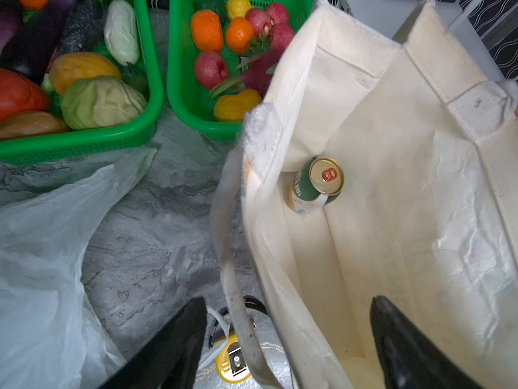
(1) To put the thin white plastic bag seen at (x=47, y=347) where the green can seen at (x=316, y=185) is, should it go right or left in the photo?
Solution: right
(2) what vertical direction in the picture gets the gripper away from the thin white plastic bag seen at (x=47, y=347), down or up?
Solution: up
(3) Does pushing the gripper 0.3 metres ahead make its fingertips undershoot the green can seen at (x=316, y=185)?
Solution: no
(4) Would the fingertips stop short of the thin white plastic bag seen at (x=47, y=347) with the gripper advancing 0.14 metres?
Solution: no
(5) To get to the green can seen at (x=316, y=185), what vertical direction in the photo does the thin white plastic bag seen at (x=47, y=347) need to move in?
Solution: up
